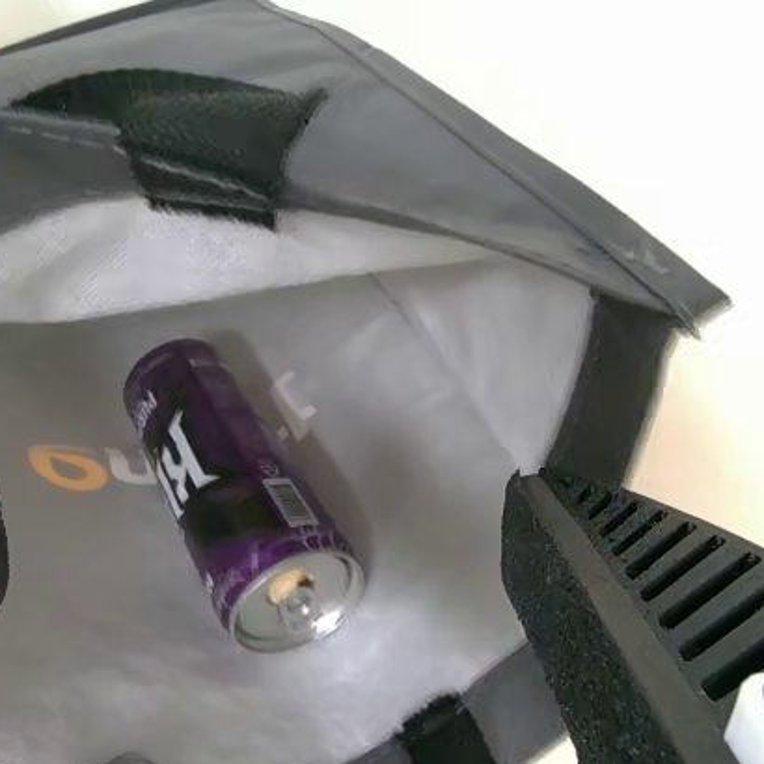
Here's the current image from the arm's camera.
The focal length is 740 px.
Query: Give your best guess for how wide the can is. Don't use digits.
Result: fifty-one millimetres
Query: Estimate how far from the lens the can is. Don't use digits.
Result: two hundred eighty millimetres
